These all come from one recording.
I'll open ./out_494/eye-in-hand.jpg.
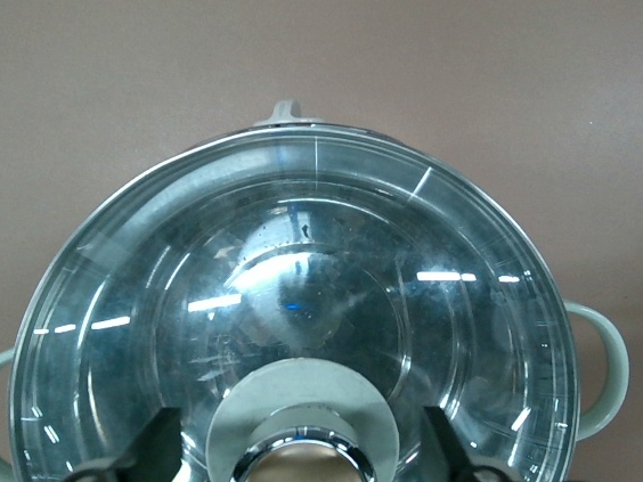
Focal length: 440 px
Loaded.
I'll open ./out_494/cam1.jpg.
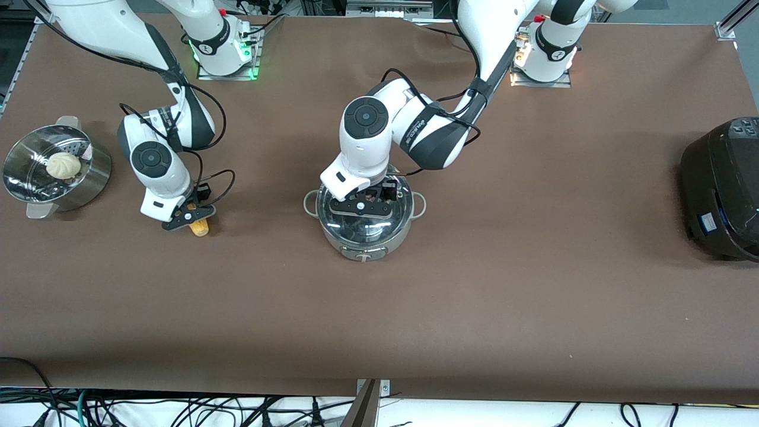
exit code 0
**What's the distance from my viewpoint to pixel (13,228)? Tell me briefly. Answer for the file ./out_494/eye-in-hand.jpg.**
Roughly 30.7 cm.

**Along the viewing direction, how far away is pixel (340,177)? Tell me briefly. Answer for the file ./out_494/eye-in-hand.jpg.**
Somewhere near 17.3 cm.

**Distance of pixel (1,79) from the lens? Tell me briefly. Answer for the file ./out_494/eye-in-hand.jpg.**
30.2 cm, roughly.

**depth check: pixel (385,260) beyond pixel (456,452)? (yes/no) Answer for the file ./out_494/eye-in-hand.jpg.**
Yes

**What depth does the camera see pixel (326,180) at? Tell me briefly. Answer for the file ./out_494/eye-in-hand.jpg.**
Approximately 17.5 cm.

